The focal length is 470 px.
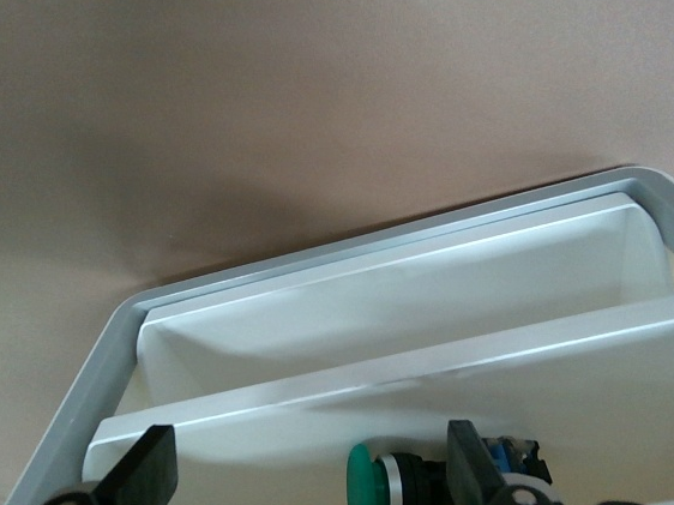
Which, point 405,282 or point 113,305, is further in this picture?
point 113,305

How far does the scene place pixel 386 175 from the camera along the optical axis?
0.22 m

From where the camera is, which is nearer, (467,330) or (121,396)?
(121,396)

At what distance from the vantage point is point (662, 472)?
0.21 metres

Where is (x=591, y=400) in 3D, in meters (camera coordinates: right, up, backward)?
(0.102, -0.059, -0.183)

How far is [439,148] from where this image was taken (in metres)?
0.22

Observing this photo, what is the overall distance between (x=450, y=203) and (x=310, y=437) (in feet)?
0.42

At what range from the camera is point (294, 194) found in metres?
0.23

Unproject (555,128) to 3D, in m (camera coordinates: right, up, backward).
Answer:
(0.099, 0.056, -0.209)

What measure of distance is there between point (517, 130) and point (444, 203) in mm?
48

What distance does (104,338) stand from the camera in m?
0.24

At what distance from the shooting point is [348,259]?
231mm

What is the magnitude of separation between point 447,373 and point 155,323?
15.5cm

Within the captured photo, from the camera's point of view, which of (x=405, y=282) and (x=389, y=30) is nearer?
(x=389, y=30)

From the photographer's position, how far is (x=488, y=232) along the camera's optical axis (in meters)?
0.22

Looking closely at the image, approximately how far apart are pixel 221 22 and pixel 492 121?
0.402 ft

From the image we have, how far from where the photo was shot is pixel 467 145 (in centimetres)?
21.5
